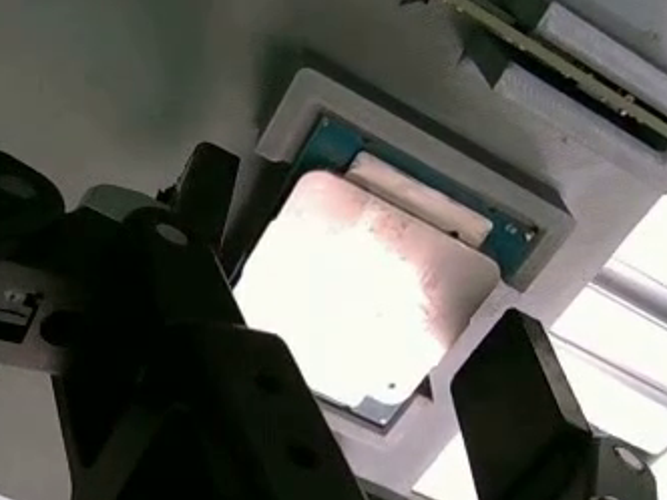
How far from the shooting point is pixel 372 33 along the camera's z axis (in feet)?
0.47

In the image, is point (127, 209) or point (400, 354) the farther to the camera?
point (400, 354)

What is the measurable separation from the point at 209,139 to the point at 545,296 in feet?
0.25

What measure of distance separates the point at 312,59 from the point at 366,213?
0.03 m

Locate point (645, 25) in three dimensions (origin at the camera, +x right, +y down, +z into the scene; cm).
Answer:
(5.4, -3.9, 14.3)

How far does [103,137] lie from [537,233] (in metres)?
0.08

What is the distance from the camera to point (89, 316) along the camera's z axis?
11.0 cm

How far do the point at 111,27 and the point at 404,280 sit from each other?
69 millimetres

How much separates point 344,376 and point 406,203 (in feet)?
0.13

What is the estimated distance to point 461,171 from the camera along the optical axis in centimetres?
14.3

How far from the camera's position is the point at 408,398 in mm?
165

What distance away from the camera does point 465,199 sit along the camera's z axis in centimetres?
14.6

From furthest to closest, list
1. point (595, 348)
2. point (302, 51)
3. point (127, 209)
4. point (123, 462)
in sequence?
point (595, 348)
point (302, 51)
point (127, 209)
point (123, 462)

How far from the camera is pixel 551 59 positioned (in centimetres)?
11.8

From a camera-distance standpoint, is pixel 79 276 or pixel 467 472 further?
pixel 467 472

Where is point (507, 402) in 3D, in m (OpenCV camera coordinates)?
(0.031, 0.028, 0.144)

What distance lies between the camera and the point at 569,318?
178 mm

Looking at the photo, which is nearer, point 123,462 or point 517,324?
point 123,462

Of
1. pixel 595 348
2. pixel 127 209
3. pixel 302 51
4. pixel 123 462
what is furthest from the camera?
pixel 595 348

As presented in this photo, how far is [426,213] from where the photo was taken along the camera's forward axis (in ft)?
0.47

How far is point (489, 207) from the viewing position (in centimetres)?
14.7

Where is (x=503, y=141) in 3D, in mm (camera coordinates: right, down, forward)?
(32, -20, 152)

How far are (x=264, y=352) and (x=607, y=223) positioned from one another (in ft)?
0.30
